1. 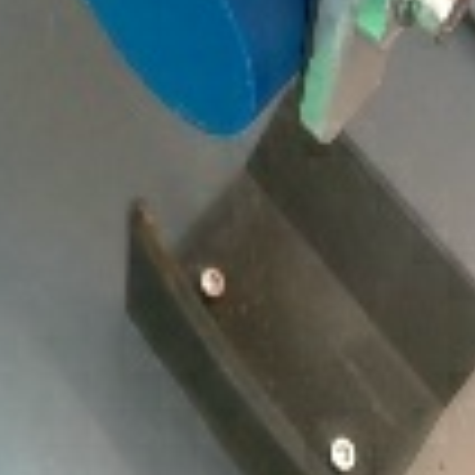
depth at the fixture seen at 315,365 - 314 millimetres
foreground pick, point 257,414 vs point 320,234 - point 257,414
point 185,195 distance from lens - 338 millimetres
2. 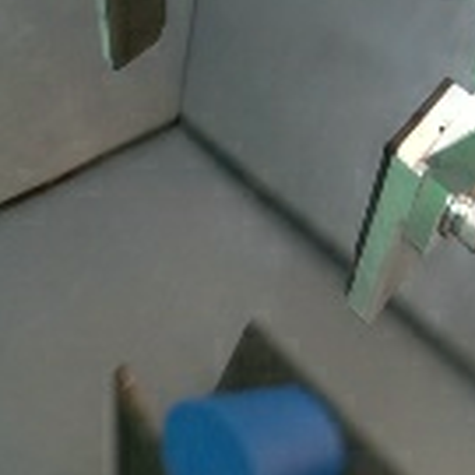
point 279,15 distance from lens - 507 millimetres
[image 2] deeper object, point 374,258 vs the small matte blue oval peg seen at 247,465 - the small matte blue oval peg seen at 247,465
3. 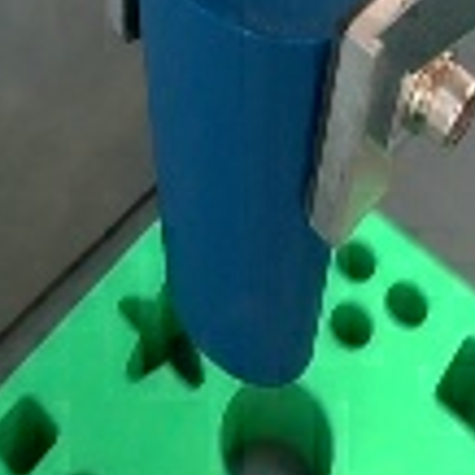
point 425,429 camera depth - 324 millimetres
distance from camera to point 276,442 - 369 millimetres
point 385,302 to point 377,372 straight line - 39 millimetres
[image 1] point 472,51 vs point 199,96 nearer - point 199,96
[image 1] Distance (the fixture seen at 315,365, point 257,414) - 67 millimetres
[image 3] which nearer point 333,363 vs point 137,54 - point 333,363
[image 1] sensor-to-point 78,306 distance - 312 millimetres
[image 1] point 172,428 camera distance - 303 millimetres
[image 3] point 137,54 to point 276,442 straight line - 205 millimetres
